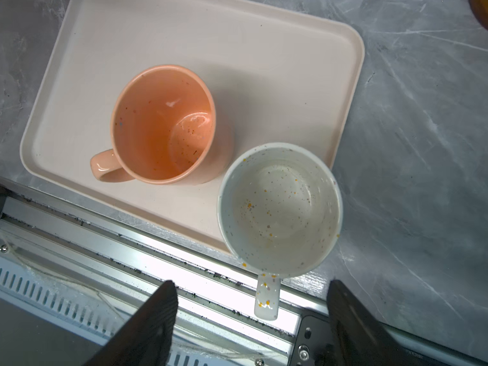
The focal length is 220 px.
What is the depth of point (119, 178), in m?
0.204
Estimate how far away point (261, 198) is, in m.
0.242
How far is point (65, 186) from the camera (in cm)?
26.8
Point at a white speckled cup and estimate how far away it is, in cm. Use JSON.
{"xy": [279, 208], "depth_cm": 23.9}
